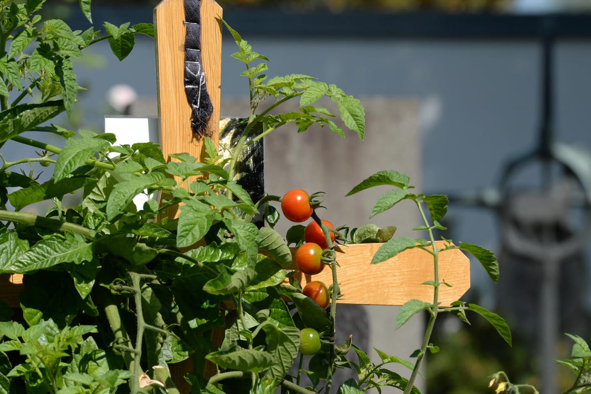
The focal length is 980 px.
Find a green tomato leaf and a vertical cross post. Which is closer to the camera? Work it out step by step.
Green tomato leaf: at (53, 253), depth: about 96.6 cm
Vertical cross post: at (174, 74), depth: about 113.5 cm
Depths: 96.6 < 113.5
Closer to the camera: green tomato leaf
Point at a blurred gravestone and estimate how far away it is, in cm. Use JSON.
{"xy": [335, 180], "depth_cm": 221.1}
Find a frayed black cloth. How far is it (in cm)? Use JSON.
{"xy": [195, 60], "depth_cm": 114.3}
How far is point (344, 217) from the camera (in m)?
2.091
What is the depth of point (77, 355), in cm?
99.2
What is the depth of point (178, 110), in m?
1.138
